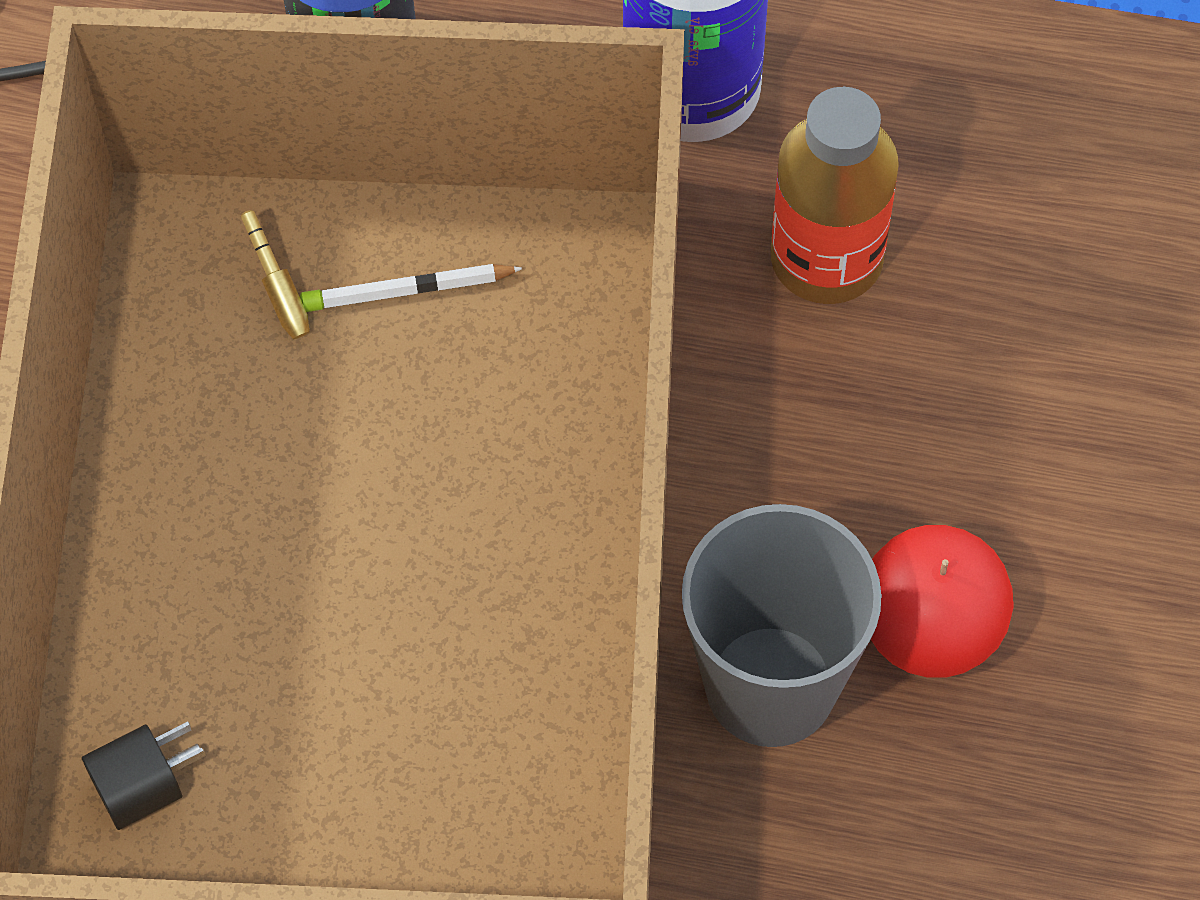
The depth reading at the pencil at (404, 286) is 1.32 meters.
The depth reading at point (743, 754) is 1.24 meters.
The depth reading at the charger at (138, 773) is 1.20 meters.
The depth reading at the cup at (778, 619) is 1.25 meters.
